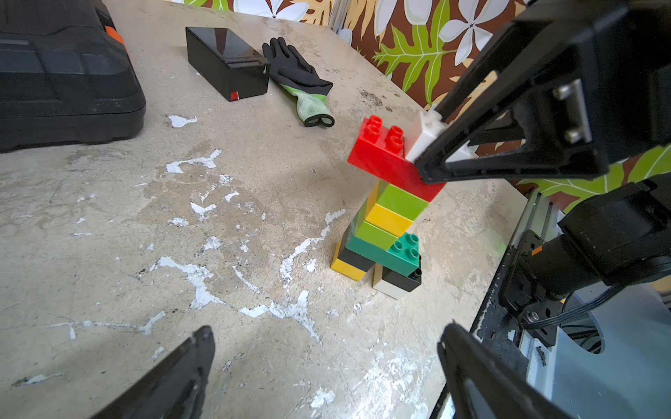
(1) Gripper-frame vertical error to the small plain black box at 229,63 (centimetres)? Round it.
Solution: Up 10 centimetres
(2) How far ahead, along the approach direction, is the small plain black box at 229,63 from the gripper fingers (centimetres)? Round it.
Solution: About 29 centimetres
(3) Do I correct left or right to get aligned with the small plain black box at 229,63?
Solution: Left
